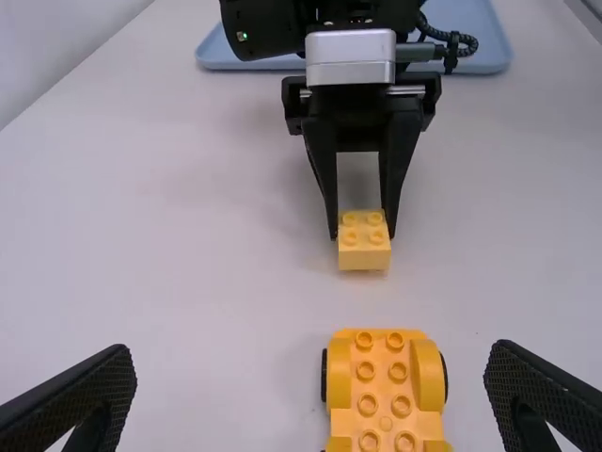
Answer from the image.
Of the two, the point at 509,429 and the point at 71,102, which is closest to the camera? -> The point at 509,429.
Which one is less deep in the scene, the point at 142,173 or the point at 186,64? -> The point at 142,173.
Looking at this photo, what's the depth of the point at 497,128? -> About 34.6 centimeters.
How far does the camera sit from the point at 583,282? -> About 23.3 centimeters.
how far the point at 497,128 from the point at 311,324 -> About 26.4 centimeters.
